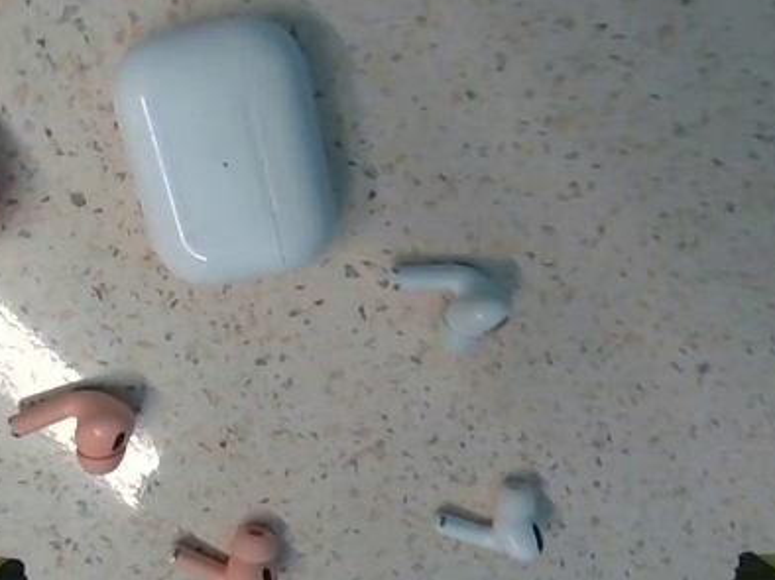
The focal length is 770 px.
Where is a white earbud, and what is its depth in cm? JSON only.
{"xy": [514, 535], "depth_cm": 22.3}
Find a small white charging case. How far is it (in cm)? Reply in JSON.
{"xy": [213, 97], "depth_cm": 16.9}
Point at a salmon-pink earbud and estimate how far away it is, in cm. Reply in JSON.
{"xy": [242, 573], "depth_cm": 21.8}
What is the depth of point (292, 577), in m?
0.234
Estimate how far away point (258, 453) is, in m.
0.219
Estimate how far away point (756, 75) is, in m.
0.201
